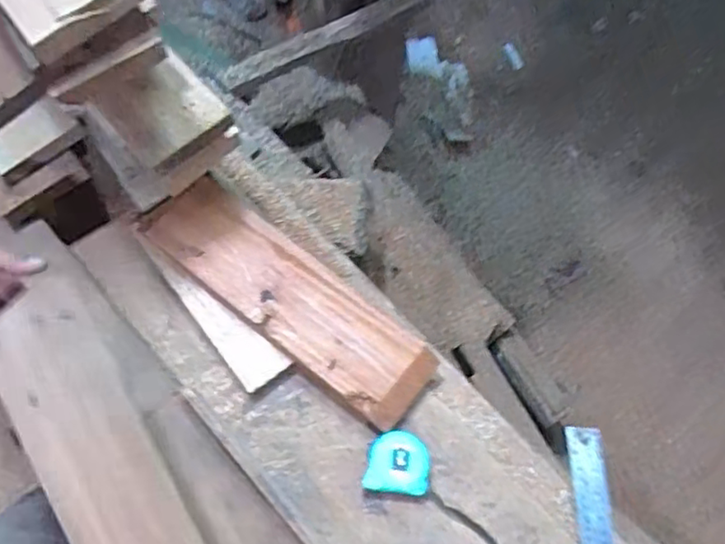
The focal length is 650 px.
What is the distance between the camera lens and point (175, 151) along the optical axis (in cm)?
69.2

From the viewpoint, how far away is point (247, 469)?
652mm

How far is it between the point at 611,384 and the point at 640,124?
0.794m

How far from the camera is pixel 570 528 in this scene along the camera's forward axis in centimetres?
72.6

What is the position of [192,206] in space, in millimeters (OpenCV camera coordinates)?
(-208, -80, 791)

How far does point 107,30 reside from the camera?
1.858 ft

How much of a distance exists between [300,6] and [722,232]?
144.4 cm

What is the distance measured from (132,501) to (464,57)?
76.10 inches

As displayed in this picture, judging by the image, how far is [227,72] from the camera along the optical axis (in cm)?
114.7

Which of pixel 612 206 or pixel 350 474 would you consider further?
pixel 612 206

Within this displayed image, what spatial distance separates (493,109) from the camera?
1977 mm

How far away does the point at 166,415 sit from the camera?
67.9 cm

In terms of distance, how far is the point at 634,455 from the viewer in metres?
1.625

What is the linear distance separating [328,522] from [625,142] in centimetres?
159.6

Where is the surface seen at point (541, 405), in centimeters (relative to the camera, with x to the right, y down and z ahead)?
(38.3, 28.5, 140.5)

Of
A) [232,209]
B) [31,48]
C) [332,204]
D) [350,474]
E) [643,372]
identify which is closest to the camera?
[31,48]

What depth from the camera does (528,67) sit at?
6.715ft

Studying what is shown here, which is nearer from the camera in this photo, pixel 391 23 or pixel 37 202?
pixel 37 202

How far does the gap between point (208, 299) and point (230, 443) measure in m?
0.191

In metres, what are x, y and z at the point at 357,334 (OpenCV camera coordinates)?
(-0.005, 0.072, 0.757)

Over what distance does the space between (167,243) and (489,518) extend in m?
0.487

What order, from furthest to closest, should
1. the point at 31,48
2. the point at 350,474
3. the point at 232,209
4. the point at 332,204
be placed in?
the point at 332,204
the point at 232,209
the point at 350,474
the point at 31,48

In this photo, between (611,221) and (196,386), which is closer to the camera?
(196,386)
